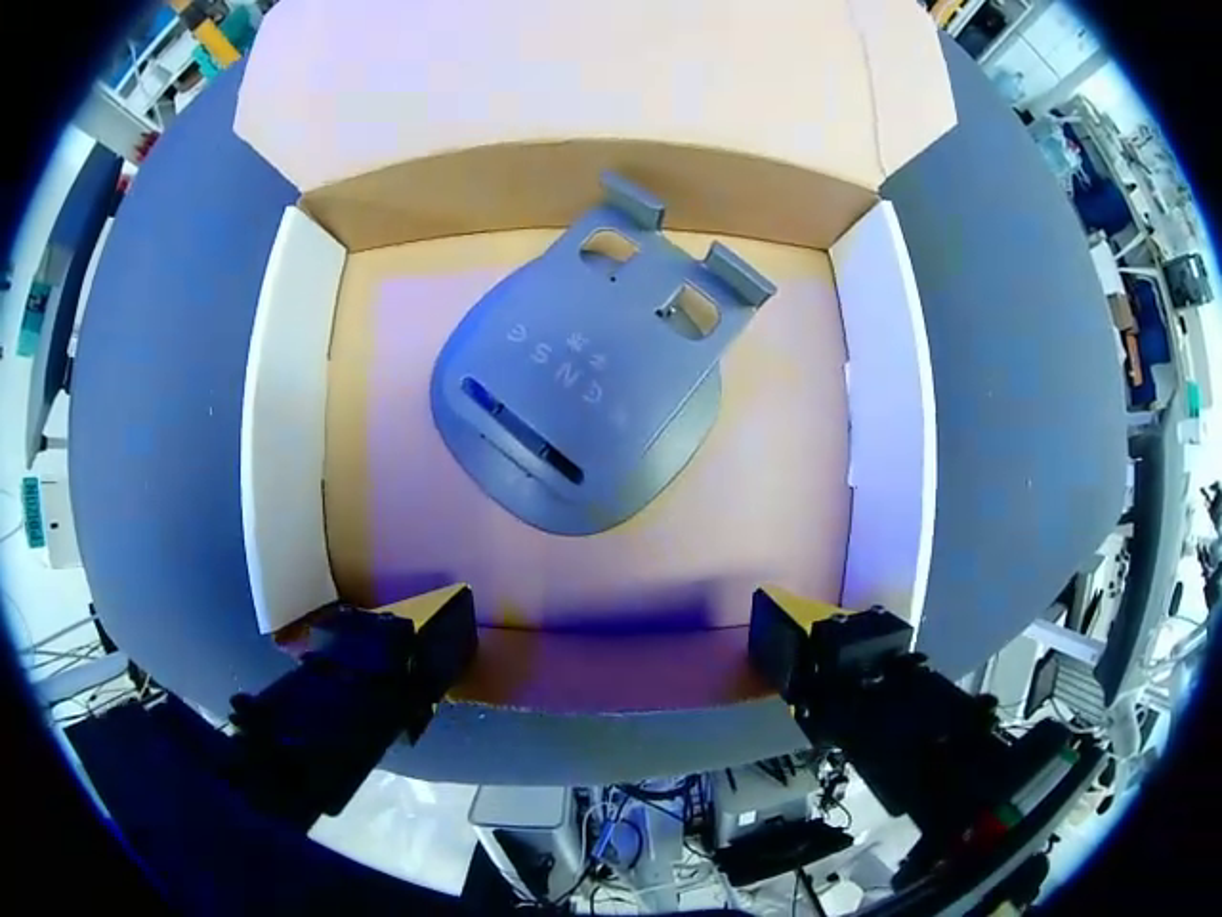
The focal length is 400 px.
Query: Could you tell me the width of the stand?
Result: 2.7 inches
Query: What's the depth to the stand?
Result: 3.7 inches
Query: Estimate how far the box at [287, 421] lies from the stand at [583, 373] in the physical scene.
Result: 4.0 inches
